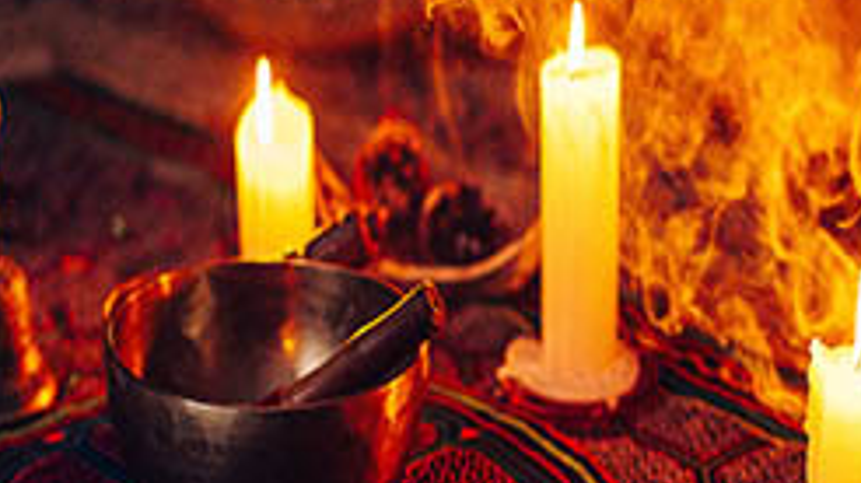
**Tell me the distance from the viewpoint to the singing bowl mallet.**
Its depth is about 43.9 inches.

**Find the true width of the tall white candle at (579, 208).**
About 1.4 inches across.

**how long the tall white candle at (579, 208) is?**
I'd say 6.6 inches.

